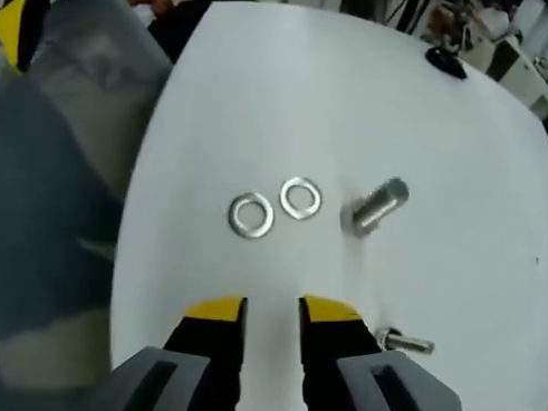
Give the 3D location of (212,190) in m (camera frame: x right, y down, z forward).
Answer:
(-0.050, -0.012, 0.189)

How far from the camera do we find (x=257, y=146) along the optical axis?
0.679 ft

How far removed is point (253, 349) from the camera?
15.0cm

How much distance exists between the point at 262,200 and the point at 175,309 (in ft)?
0.362

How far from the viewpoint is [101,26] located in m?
0.149

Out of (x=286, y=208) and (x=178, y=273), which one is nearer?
(x=178, y=273)

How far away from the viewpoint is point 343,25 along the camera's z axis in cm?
31.5

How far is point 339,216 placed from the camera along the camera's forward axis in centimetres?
19.1

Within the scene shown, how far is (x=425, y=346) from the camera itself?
0.348 ft

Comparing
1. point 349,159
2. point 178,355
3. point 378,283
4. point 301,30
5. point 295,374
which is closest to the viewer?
point 178,355

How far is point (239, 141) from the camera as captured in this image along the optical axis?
0.680 ft

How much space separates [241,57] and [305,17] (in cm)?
18.0

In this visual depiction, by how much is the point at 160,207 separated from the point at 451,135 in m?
0.358

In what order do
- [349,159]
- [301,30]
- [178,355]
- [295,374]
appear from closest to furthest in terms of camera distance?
[178,355] < [295,374] < [349,159] < [301,30]

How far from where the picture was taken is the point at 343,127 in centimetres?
22.5

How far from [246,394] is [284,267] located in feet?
0.353

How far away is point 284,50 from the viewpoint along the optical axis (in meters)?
0.264

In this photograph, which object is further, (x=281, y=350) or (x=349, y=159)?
(x=349, y=159)

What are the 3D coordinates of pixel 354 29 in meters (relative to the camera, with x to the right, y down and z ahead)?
(0.146, -0.306, 0.314)

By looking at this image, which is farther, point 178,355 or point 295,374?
point 295,374

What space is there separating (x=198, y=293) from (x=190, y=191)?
0.269 feet

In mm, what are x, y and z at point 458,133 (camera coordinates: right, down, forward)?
(266, -98, 252)

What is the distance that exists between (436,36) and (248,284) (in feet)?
7.819
